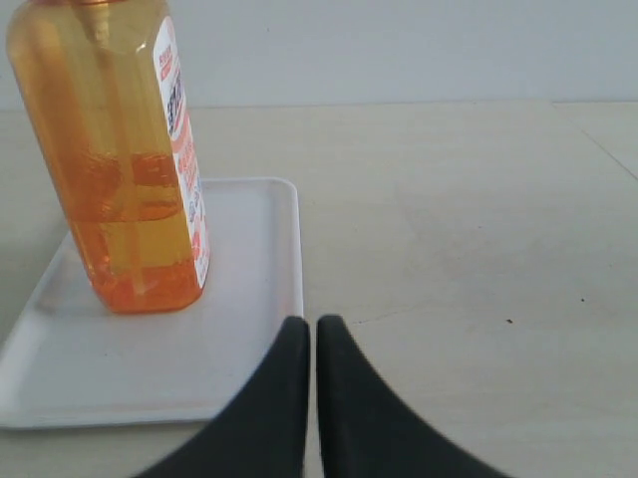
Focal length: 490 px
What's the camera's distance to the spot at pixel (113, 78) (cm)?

about 25.4 centimeters

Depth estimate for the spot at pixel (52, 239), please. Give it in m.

about 0.421 meters

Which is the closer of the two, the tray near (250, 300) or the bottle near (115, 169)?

the bottle

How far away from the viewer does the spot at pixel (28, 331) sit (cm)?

about 33.1 centimeters

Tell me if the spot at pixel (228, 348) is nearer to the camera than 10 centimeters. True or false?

false

